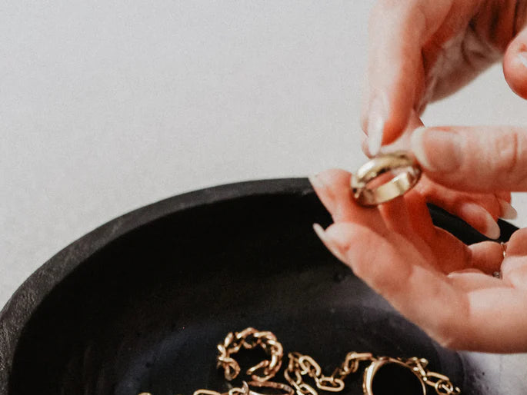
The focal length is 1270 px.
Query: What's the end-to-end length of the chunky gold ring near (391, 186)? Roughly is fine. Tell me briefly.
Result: The maximum extent of the chunky gold ring near (391, 186) is roughly 0.02 m.
